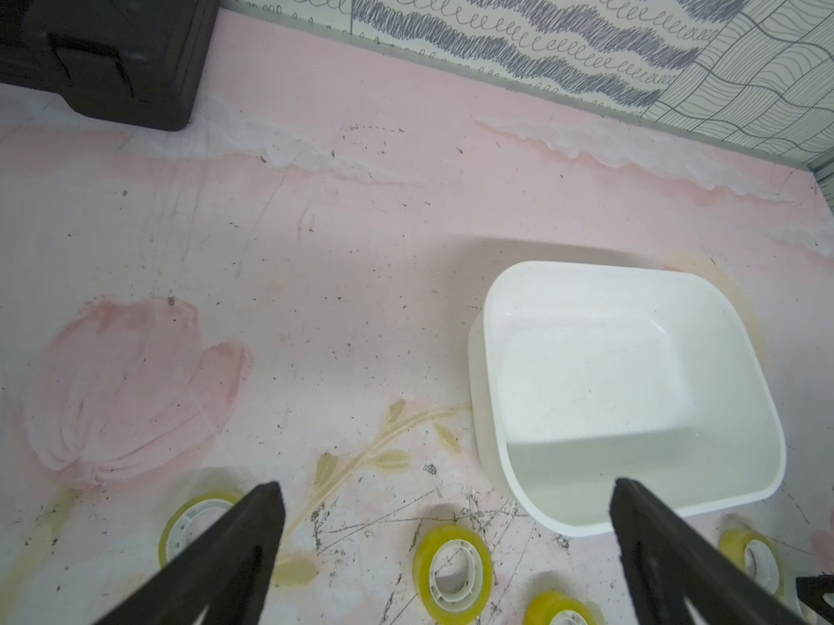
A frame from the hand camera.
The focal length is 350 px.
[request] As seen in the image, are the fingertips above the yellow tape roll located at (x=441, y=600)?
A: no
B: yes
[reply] B
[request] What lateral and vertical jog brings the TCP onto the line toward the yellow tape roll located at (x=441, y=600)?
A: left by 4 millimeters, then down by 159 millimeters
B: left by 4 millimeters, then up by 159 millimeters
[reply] A
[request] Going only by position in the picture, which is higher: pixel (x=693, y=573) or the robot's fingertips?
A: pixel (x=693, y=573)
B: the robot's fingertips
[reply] B
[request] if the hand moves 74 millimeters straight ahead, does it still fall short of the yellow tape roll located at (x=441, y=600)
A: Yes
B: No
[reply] B
